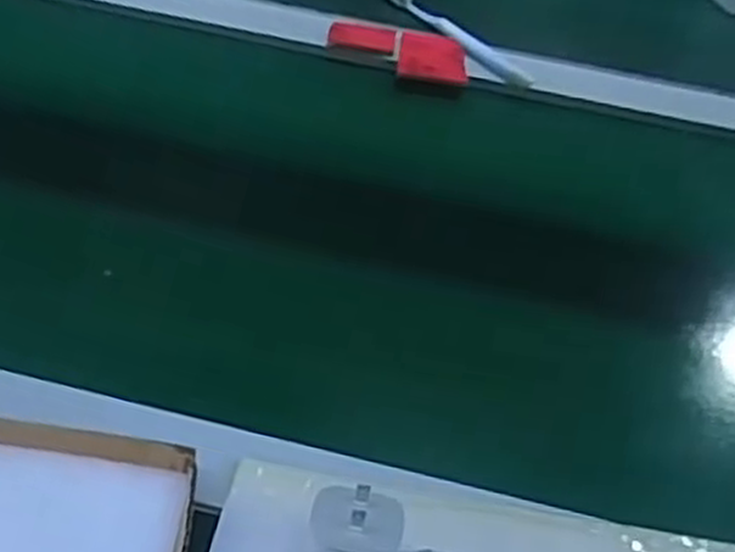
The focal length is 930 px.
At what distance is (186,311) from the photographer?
0.71m

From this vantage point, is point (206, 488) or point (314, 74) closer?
point (206, 488)

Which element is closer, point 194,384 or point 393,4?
point 194,384

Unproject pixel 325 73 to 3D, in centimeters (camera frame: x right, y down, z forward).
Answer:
(-3.5, -16.5, 76.5)

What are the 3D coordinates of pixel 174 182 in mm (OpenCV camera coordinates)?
(-151, -73, 725)

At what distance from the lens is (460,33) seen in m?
0.82

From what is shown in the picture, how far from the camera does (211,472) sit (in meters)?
0.47

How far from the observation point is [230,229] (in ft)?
2.43

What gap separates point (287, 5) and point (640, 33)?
0.37 m

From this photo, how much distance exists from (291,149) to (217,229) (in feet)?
0.30

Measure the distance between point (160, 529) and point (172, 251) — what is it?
12.12 inches

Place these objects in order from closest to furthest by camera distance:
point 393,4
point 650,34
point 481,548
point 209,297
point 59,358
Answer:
point 481,548 < point 59,358 < point 209,297 < point 393,4 < point 650,34

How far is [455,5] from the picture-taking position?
971 mm

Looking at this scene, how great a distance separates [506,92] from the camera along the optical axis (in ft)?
2.56

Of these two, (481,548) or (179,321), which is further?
(179,321)

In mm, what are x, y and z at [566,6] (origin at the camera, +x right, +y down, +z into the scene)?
(204, -276, 971)

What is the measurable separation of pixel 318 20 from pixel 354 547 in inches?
21.61

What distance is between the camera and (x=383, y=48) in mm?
803

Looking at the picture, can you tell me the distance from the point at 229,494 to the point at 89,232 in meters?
0.30

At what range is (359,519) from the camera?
39.9 centimetres

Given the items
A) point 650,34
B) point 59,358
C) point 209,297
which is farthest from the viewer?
point 650,34

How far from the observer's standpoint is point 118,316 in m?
0.69

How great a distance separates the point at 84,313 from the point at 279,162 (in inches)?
7.84
